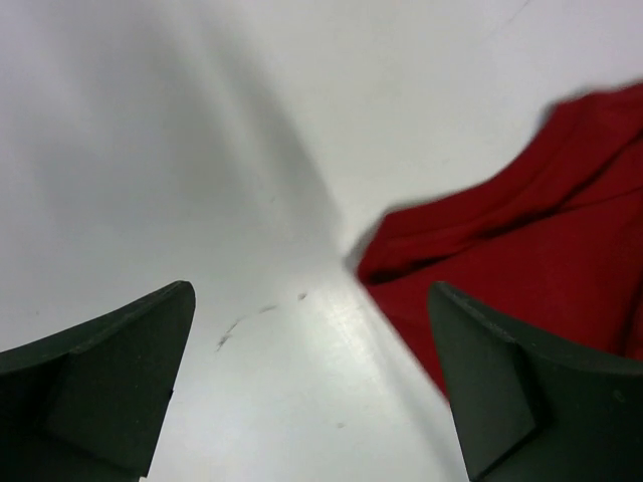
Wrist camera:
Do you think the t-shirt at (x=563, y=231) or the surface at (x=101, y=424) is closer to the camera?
The surface at (x=101, y=424)

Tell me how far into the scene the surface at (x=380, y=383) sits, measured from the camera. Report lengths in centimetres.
25.0 cm

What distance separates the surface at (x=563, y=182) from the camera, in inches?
10.1 in

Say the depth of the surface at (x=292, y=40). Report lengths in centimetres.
22.5 cm

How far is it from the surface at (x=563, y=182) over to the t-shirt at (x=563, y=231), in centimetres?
3.3 cm

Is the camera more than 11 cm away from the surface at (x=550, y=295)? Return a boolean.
True

